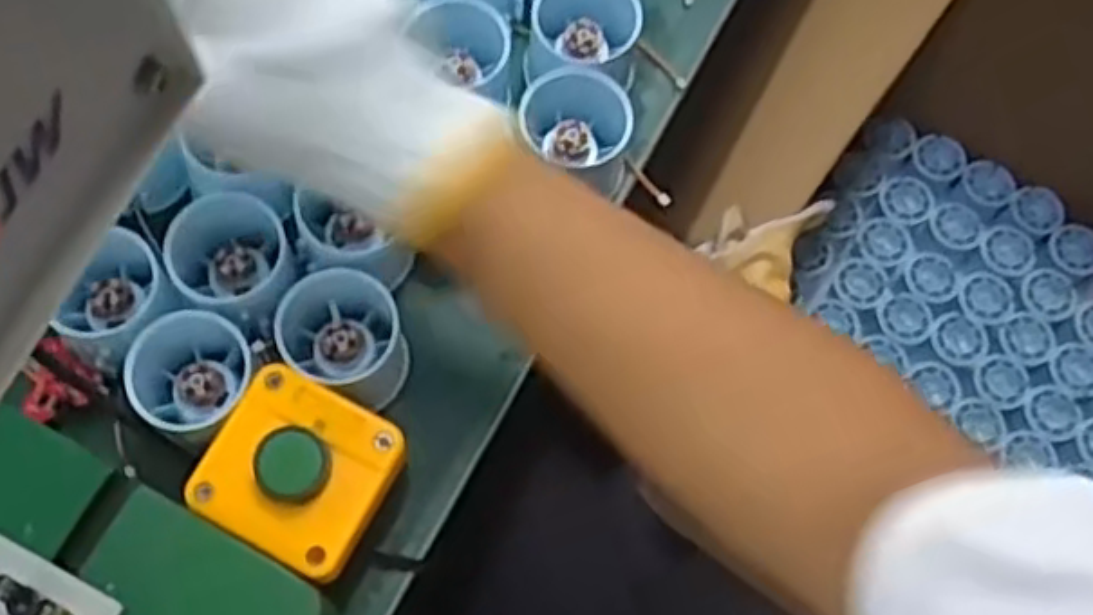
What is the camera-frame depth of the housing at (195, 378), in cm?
48.0
